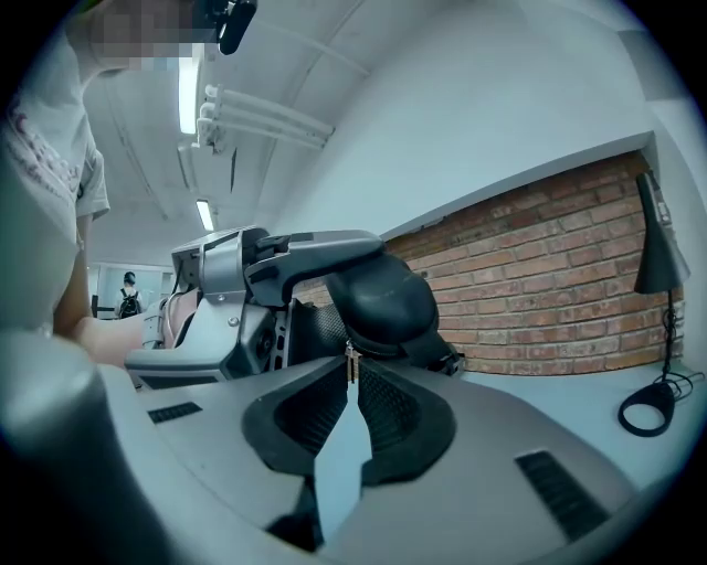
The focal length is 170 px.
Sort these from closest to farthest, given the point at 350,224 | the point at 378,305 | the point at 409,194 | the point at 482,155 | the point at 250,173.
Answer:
the point at 378,305 → the point at 482,155 → the point at 409,194 → the point at 350,224 → the point at 250,173

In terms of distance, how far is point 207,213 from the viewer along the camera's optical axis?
2.87 metres

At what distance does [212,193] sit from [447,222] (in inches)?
150.88

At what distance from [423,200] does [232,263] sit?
76.6cm

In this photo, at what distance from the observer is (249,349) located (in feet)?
0.23

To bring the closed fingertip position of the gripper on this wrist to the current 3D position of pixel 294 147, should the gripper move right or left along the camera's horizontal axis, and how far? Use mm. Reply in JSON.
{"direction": "left", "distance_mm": 803}

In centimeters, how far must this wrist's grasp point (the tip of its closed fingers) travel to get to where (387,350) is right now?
3.3

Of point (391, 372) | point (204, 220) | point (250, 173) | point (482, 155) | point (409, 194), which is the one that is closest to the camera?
point (391, 372)

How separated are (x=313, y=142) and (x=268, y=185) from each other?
1385 millimetres

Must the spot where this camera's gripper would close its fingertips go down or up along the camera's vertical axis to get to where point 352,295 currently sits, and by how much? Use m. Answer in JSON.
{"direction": "up", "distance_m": 0.042}

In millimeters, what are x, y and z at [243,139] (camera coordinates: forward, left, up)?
(1556, 1439, 1839)

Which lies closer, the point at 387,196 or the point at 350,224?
the point at 387,196

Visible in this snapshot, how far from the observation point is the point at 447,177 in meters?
0.56

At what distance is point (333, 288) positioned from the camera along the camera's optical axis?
136 millimetres

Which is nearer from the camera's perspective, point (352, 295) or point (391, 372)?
point (391, 372)

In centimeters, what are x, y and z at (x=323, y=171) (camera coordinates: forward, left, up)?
(159.5, 33.0, 116.6)

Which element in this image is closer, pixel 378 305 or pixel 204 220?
pixel 378 305

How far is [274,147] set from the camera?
179.7 cm

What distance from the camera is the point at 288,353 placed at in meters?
0.12

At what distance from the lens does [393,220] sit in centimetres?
81.1

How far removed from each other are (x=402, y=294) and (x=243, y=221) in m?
4.66

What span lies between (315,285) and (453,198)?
5.586 feet

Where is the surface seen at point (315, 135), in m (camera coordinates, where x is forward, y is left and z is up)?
(1.557, 0.447, 1.685)

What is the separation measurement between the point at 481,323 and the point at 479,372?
205 mm

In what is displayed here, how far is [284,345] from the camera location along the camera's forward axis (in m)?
0.12

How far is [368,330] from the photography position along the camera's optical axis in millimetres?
118

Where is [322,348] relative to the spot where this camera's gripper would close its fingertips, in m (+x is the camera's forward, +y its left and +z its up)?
(0.029, 0.020, -0.005)
